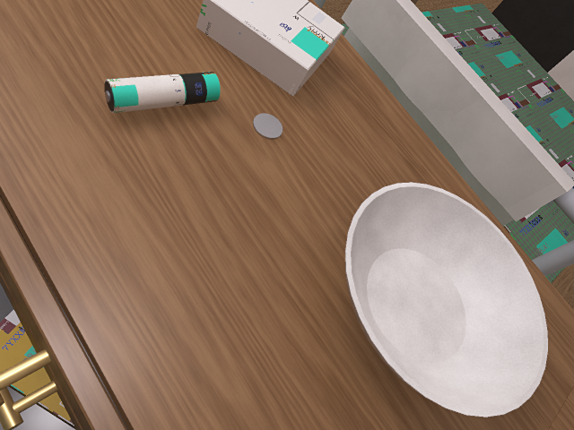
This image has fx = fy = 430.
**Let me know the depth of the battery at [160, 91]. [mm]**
249 mm

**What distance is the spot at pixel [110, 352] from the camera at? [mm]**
189 mm

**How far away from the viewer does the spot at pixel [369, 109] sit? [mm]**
343 mm

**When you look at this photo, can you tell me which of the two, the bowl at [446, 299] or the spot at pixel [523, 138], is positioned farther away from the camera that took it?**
the spot at pixel [523, 138]

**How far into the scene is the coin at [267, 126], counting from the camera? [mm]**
288 mm

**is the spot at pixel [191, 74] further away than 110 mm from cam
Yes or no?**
yes

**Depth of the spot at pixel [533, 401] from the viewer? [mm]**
265 mm

